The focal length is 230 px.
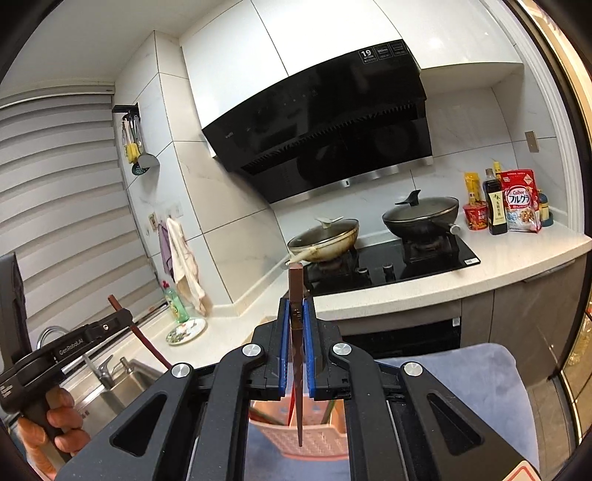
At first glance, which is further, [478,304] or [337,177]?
[337,177]

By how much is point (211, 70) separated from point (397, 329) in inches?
51.09

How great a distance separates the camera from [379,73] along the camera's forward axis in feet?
1.900

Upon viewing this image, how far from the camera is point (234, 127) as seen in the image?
2.735 feet

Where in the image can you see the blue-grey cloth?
(481, 374)

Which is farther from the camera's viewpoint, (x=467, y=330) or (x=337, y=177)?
(x=337, y=177)

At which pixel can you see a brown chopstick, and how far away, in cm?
(296,285), 11.1 cm

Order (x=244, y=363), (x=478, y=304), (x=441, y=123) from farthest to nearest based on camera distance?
(x=441, y=123)
(x=478, y=304)
(x=244, y=363)

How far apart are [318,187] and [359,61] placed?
2.172 ft

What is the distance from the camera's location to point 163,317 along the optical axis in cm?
99.7

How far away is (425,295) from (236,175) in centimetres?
97.8

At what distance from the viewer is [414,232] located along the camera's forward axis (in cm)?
74.0

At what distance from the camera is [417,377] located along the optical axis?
0.060 metres

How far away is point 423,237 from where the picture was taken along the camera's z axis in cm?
74.3

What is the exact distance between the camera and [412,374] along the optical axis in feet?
0.203

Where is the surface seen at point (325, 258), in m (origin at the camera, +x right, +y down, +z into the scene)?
(0.109, 0.040, 0.906)

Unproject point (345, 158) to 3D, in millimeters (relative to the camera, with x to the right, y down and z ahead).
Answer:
(222, -413, 984)

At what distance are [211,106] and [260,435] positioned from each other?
1.170 metres

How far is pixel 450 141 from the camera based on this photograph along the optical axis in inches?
33.84
